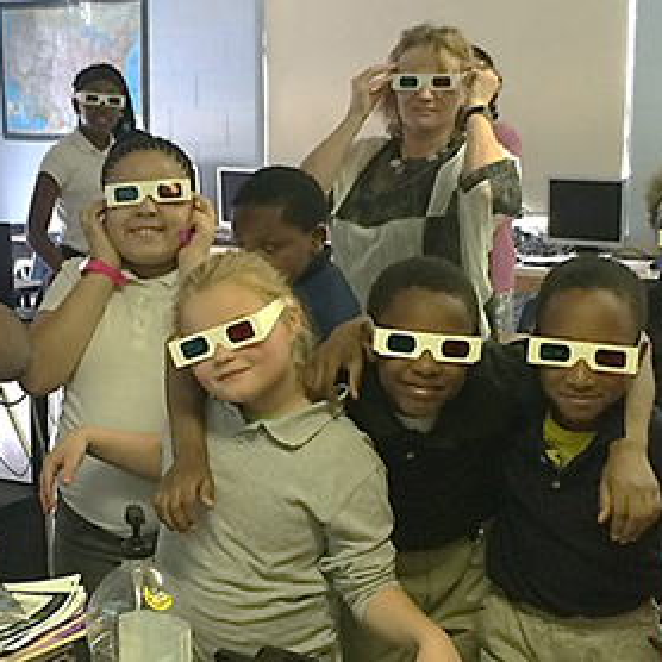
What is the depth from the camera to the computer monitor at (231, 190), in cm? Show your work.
Edges: (246, 168), (220, 221)
Physical size parallel to the image plane: about 31.8 cm
Apparent size = sqrt((246 - 220)^2 + (221 - 168)^2) = 59 px
Focal length: about 1210 px
Distance from the camera = focal length * physical size / apparent size = 1210 * 31.8 / 59 = 652.2 cm
